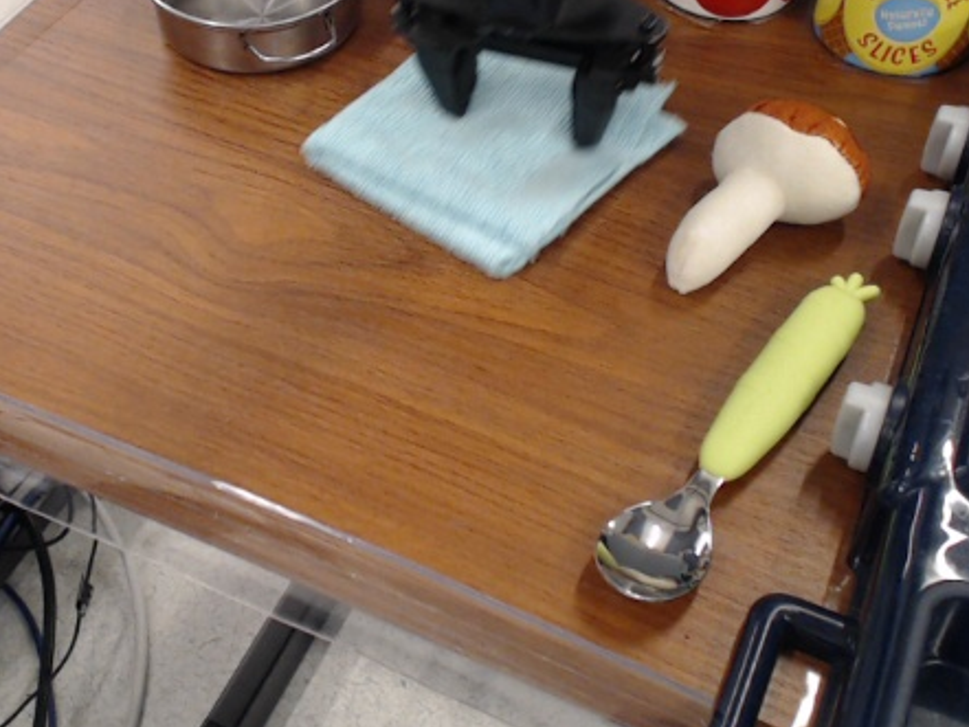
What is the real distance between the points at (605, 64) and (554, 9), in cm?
2.9
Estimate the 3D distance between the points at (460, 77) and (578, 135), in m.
0.052
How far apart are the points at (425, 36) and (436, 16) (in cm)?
0.9
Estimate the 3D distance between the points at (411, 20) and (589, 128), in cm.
7.8
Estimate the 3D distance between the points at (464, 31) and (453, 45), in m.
0.006
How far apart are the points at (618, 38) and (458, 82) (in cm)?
7.6
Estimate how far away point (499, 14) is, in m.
0.470
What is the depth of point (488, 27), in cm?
49.4
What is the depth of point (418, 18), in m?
0.494
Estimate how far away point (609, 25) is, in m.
0.466
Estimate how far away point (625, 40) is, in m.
0.465
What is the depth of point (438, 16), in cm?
49.2
